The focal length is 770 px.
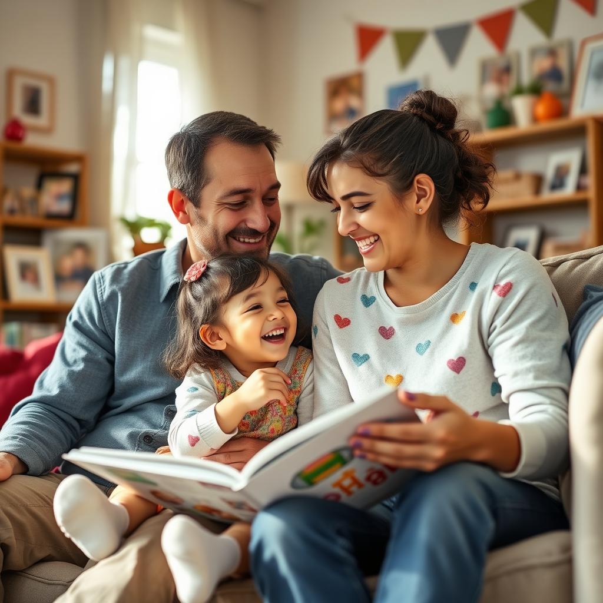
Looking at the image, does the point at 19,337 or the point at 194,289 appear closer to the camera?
the point at 194,289

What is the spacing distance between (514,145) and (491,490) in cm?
379

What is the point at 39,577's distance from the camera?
1.41 meters

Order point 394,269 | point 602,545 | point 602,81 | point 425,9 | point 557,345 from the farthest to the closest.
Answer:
point 425,9
point 602,81
point 394,269
point 557,345
point 602,545

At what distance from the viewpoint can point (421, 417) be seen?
1.30 metres

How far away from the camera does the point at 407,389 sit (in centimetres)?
143

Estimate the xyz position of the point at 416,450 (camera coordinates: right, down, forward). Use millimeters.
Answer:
(151, 195, 1018)

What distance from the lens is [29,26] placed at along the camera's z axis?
4617 millimetres

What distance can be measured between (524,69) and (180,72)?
2259 millimetres

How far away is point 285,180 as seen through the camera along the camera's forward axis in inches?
188

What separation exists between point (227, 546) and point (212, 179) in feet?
3.31

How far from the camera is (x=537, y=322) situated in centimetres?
129

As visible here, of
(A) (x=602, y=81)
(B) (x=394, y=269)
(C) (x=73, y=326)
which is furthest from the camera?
(A) (x=602, y=81)

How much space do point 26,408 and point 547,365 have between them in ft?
3.60

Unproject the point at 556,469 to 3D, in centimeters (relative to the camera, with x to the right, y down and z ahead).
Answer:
(38, 25, 115)

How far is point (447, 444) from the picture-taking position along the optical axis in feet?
3.36

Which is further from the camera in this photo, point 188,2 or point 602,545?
point 188,2

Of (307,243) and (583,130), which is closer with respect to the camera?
(583,130)

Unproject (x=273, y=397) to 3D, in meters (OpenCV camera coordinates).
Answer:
(-0.05, 0.17, 1.35)

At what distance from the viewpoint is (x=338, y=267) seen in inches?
199

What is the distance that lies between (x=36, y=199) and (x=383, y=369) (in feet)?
12.1

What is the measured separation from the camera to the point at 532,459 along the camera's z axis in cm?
110

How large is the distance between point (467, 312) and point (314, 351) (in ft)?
1.14
